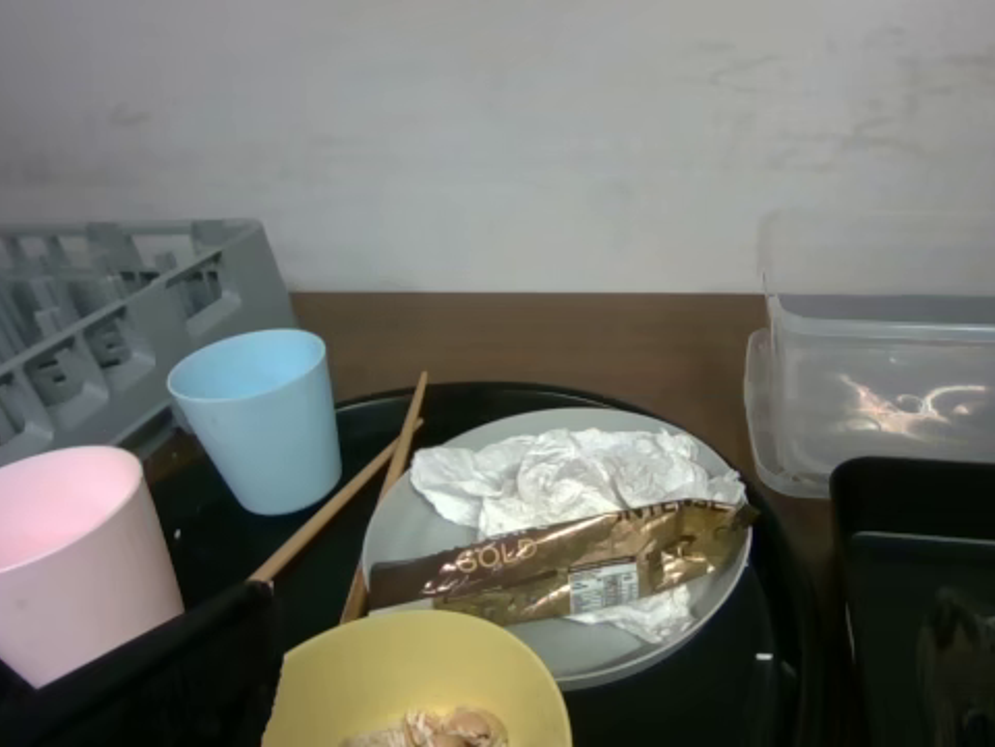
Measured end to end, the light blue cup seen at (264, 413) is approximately 0.100 meters.
